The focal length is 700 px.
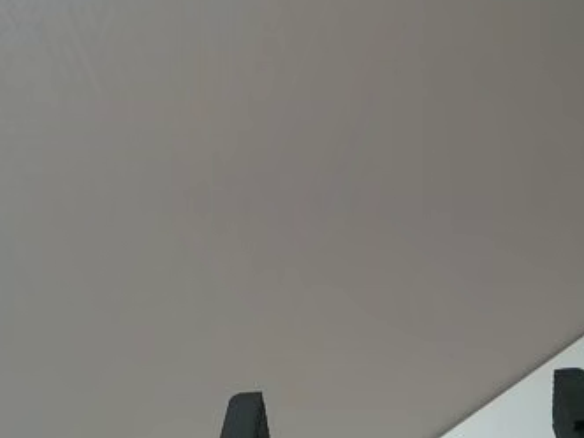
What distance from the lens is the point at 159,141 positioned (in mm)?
331

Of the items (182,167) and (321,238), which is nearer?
(182,167)

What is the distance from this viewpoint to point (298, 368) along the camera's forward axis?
380 millimetres

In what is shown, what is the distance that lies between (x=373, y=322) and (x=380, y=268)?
0.03 meters

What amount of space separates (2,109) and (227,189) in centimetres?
10.4

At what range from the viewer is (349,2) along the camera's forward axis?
35.5cm

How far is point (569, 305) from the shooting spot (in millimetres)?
453

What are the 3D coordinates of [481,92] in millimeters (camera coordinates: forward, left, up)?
(397, -112, 75)

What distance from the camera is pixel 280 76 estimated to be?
34.8cm

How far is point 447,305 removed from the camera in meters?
0.41

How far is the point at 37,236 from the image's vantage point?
0.32 meters

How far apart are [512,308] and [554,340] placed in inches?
1.87

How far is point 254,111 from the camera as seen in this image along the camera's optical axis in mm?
346

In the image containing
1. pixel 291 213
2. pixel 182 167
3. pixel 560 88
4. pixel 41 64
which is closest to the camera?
pixel 41 64

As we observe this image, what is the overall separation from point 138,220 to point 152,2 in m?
0.10

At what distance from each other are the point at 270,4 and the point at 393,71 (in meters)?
0.08

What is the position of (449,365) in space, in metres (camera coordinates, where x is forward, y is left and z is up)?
(0.420, -0.096, -0.089)

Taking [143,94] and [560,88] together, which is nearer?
[143,94]

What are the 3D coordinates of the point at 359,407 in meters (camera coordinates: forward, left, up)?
(0.399, -0.039, -0.107)

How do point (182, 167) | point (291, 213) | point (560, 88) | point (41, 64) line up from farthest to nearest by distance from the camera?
point (560, 88), point (291, 213), point (182, 167), point (41, 64)

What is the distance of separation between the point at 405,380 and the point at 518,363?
8.7 centimetres

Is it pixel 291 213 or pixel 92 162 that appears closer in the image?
pixel 92 162

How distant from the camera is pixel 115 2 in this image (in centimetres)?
31.3
